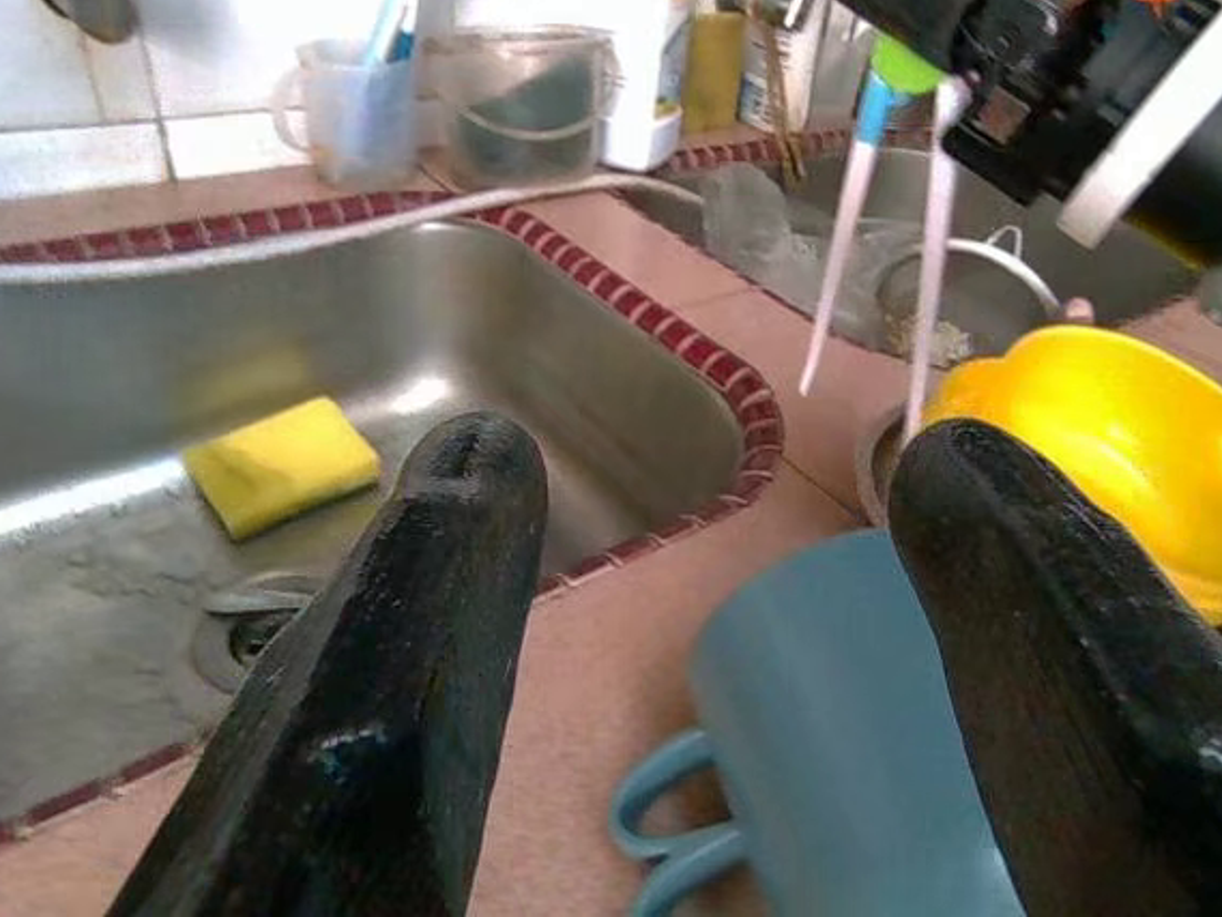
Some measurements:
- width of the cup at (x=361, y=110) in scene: 9.1 cm
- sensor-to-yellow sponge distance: 51.8 cm
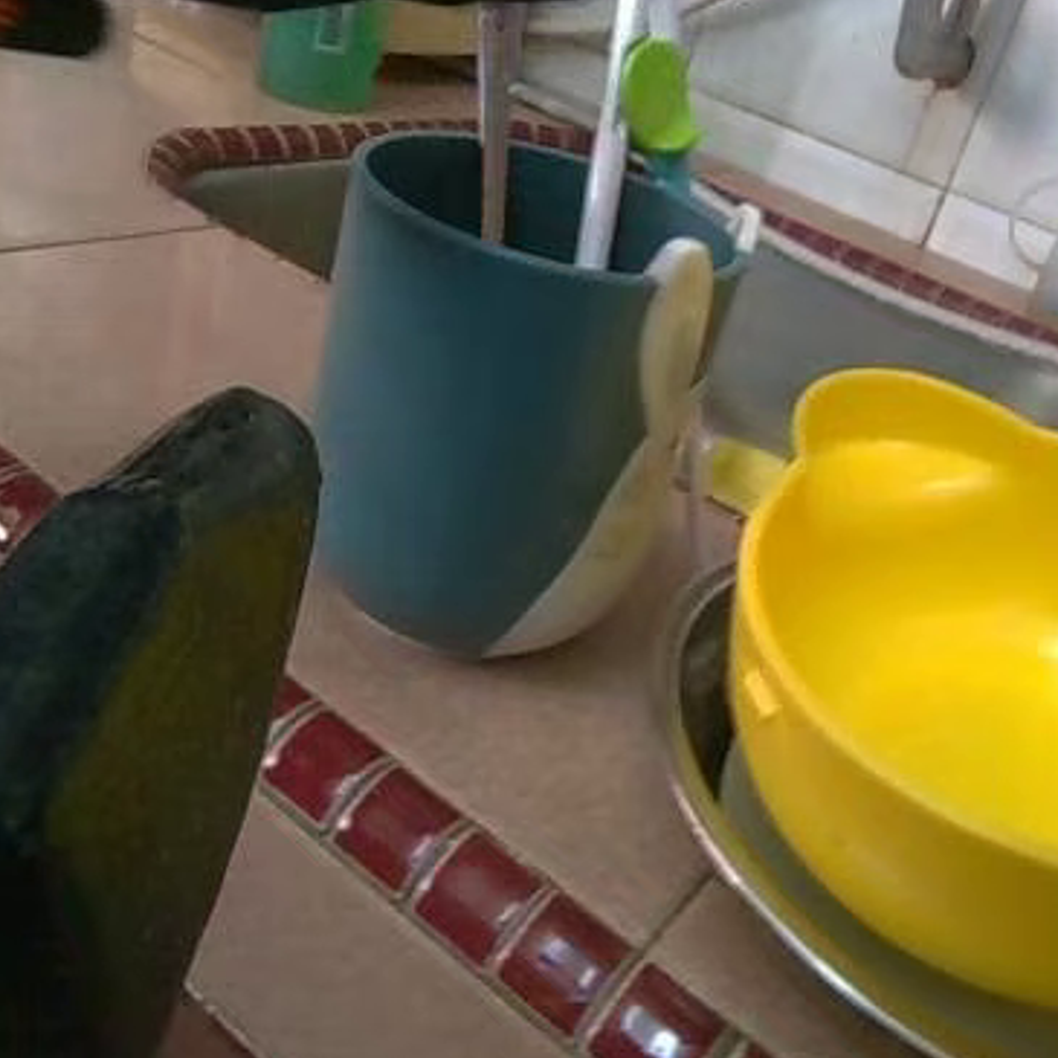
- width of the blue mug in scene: 7.2 cm
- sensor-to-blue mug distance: 20.7 cm
